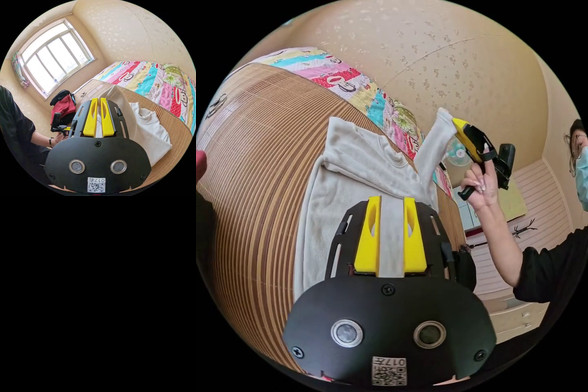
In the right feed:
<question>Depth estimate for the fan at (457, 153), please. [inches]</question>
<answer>48.7</answer>
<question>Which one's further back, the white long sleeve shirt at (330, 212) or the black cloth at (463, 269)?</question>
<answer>black cloth</answer>
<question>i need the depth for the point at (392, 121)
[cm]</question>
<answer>78.7</answer>
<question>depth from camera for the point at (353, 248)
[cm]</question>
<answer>7.2</answer>
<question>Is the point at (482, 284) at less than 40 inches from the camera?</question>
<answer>No</answer>
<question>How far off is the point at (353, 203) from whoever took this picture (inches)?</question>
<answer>10.6</answer>
